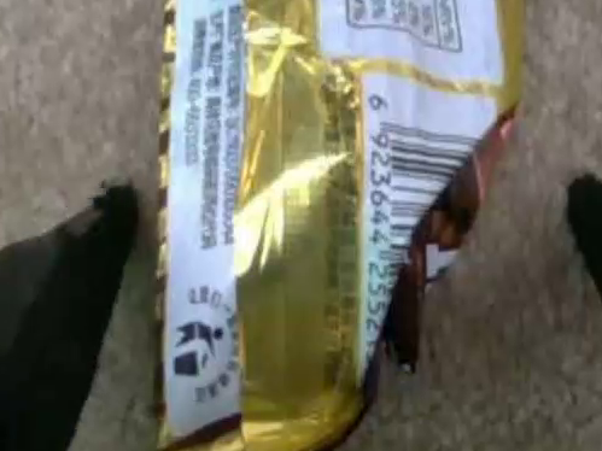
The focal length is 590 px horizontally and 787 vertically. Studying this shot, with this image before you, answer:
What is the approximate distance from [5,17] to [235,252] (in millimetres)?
75

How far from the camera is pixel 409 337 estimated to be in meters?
0.109

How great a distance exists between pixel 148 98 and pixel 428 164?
0.061 m

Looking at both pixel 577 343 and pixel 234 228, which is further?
pixel 577 343

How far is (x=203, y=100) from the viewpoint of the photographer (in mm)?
100

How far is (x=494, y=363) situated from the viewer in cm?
12.0

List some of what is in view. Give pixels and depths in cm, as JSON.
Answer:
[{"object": "gold wrapper", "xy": [325, 145], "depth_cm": 9.5}]

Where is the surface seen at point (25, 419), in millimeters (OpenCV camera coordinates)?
(-39, 21, 83)

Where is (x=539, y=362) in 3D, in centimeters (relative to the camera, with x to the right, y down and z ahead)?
(4.9, 2.1, 12.0)

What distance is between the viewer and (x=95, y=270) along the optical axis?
10.8cm

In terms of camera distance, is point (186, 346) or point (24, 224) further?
point (24, 224)

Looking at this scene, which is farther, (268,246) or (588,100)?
(588,100)

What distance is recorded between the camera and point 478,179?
112 mm

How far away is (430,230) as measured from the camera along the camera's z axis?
10.7 cm

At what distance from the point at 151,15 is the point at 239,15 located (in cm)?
3.7

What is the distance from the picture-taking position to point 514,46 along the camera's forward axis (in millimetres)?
117

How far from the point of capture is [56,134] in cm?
12.4

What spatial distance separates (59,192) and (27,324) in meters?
0.043
